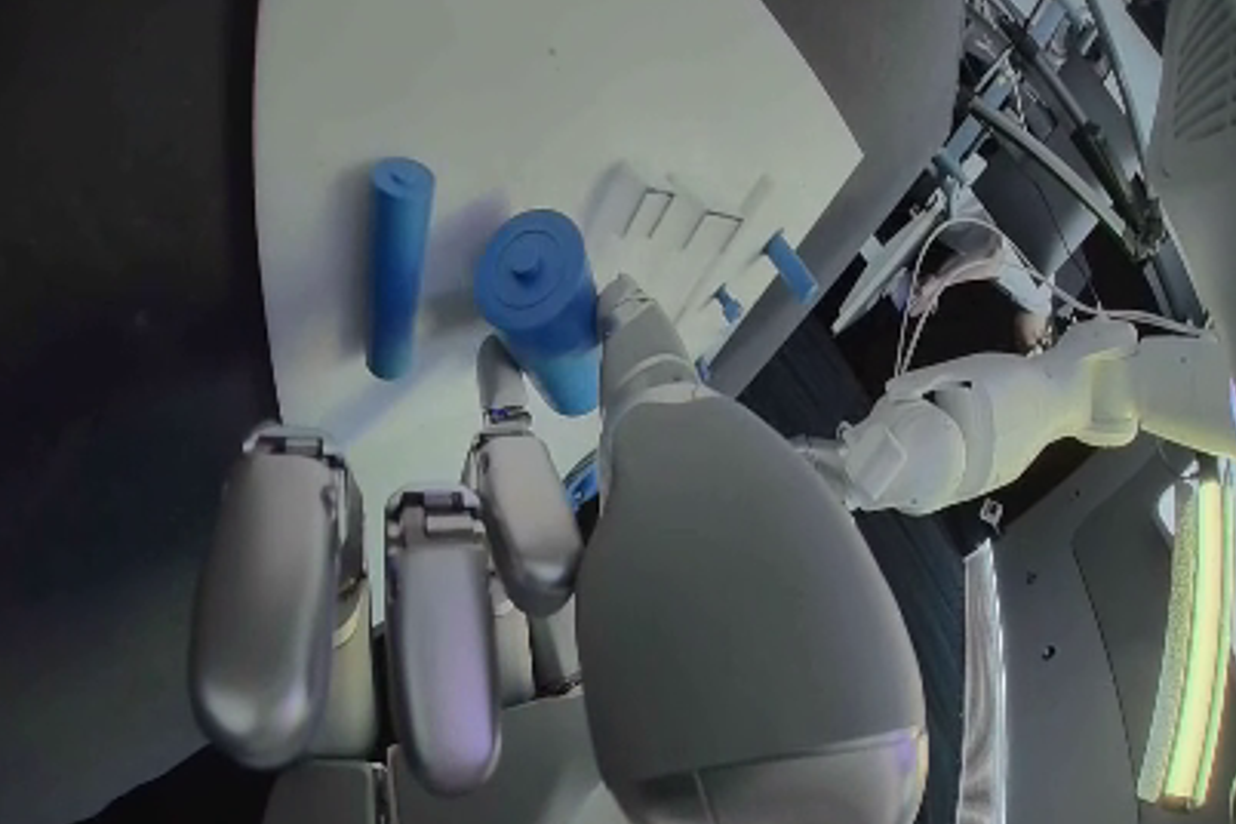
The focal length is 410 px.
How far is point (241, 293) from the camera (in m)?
0.076
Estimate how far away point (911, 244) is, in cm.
120.3
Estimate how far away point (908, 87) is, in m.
0.230
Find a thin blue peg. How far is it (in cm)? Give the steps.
Pixel: (398, 265)
Edge pixels: (393, 376), (402, 158)
Span in pixels = √((402 − 393)² + (376 − 158)²) = 218 px
True span ≈ 4.8 cm
Depth = focal length × true span / span in pixels = 410 × 4.8 / 218 = 9.0 cm
